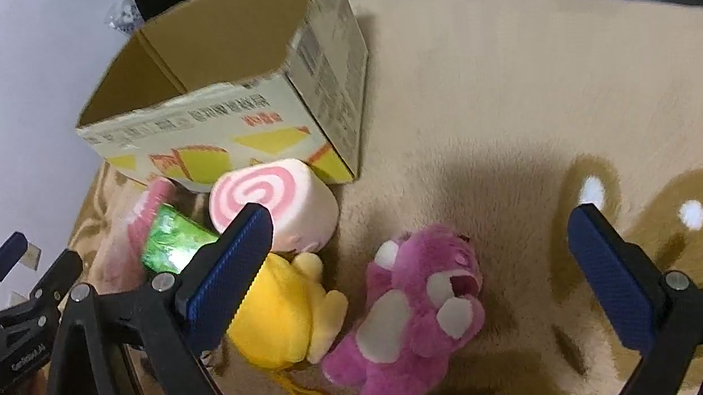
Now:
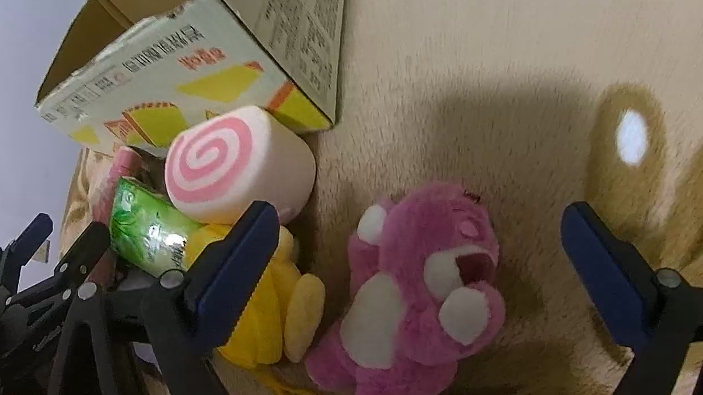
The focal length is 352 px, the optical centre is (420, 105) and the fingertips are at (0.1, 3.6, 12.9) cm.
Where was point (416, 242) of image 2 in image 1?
[421, 266]
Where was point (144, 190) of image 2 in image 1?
[183, 217]
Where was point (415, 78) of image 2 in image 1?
[422, 146]
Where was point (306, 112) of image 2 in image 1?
[336, 167]
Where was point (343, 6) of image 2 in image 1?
[364, 80]
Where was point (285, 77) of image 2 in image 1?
[325, 140]
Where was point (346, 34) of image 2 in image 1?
[366, 104]
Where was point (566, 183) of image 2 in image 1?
[536, 231]
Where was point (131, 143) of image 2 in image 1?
[170, 175]
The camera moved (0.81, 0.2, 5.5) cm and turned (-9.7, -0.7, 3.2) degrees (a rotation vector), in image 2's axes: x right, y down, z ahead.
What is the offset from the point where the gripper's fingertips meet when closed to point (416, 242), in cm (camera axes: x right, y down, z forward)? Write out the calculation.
Match in image 1: (421, 266)
Lens distortion: too large to triangulate
Depth by eye ≈ 12.6 cm
Right of the camera ≈ -0.2 cm
Down from the camera ≈ 5.2 cm
Offset = (right, down, depth) - fingertips = (-0.2, 5.2, 12.6) - (0.1, 3.6, 12.9) = (-0.3, 1.6, -0.3) cm
Between the fingers? maybe
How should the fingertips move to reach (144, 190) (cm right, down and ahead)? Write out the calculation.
Match in image 1: (183, 217)
Lens distortion: too large to triangulate
Depth by eye ≈ 17.3 cm
Right of the camera ≈ -18.2 cm
Down from the camera ≈ 5.6 cm
Offset = (right, down, depth) - fingertips = (-18.2, 5.6, 17.3) - (0.1, 3.6, 12.9) = (-18.3, 2.0, 4.4) cm
Between the fingers? no
